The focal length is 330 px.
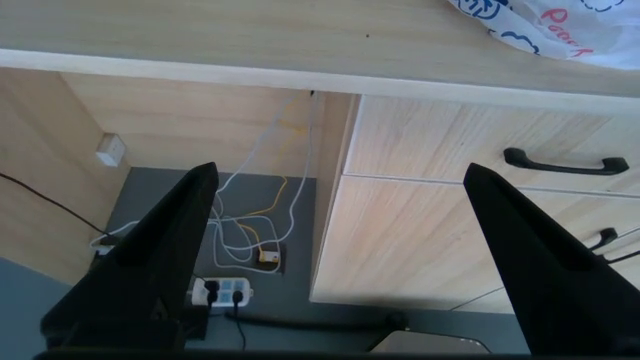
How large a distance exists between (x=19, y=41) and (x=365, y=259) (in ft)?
1.845

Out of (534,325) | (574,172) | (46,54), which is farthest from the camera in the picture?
(574,172)

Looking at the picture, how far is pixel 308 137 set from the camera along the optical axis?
1.022 metres

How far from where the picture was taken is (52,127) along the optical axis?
0.840 m

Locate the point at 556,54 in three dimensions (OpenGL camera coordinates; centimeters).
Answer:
(20.3, 11.1, -28.9)

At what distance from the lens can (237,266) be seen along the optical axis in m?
1.041

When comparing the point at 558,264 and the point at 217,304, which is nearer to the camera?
the point at 558,264

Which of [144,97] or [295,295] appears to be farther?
[295,295]

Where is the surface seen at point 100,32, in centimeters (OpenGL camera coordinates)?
(-17.5, 12.1, -27.0)

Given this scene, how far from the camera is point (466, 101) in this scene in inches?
11.29

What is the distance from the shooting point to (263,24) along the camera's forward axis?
0.293 m

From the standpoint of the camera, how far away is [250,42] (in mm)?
280

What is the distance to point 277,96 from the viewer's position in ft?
2.915

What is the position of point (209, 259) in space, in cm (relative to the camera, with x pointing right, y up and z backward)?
(-34.0, -23.5, -104.2)

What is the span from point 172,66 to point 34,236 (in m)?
0.831

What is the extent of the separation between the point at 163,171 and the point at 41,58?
0.972 meters

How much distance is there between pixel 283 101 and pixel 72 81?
0.547 metres

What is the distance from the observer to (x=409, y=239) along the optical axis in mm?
557

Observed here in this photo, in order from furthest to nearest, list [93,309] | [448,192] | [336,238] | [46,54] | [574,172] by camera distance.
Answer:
[336,238], [448,192], [574,172], [46,54], [93,309]

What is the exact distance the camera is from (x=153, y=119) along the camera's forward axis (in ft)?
3.211

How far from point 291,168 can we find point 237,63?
0.892 metres

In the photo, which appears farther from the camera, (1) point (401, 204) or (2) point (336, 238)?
(2) point (336, 238)

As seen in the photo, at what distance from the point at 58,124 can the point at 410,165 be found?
0.914 m
